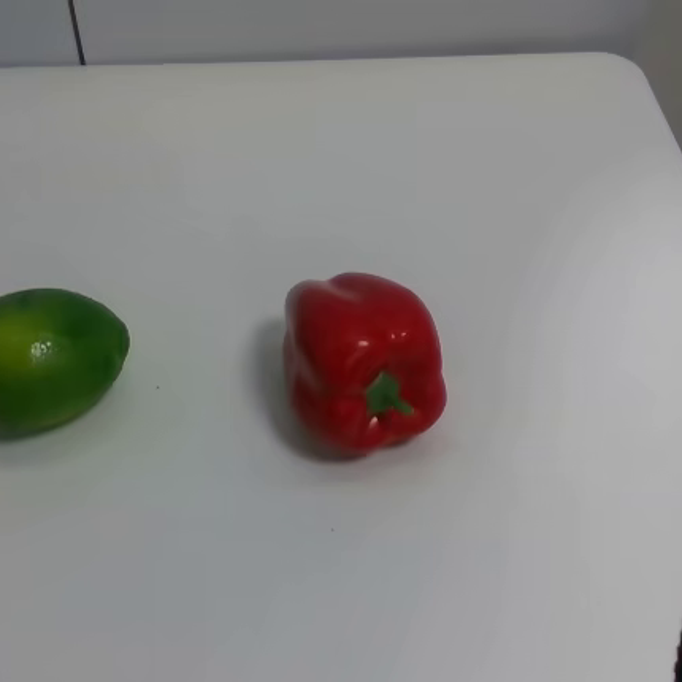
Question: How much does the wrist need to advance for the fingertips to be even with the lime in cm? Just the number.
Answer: 29.2

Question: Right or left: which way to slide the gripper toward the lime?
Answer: left

